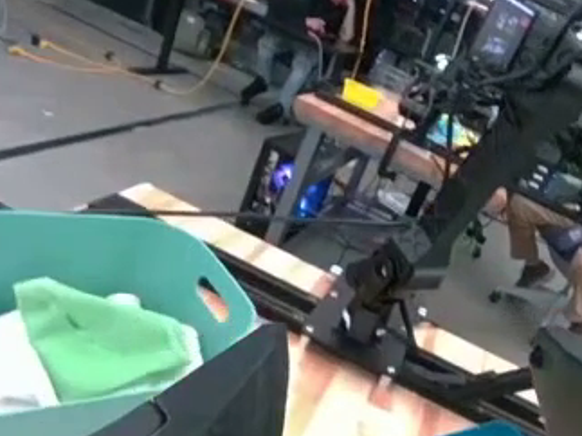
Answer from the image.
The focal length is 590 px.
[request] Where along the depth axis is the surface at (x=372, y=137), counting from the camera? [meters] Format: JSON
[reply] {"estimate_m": 1.91}
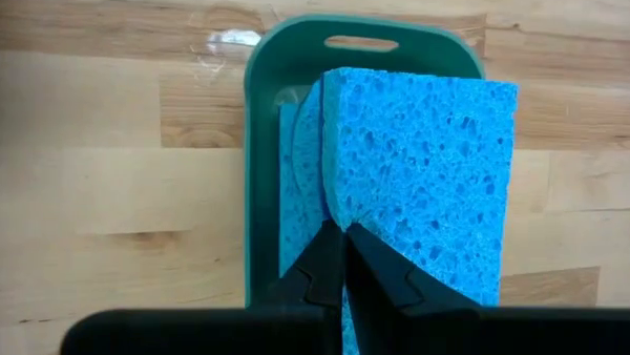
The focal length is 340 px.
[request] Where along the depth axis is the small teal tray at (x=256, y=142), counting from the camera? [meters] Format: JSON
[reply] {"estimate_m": 0.17}
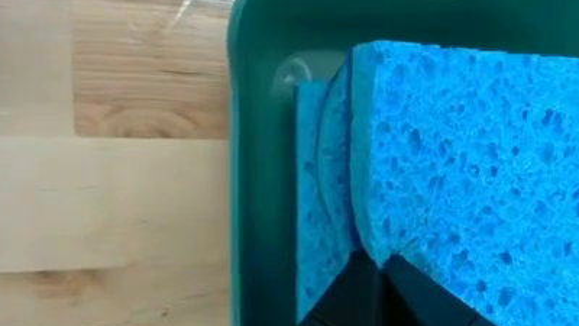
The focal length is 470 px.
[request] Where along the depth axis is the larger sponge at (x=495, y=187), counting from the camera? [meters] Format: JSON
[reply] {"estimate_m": 0.10}
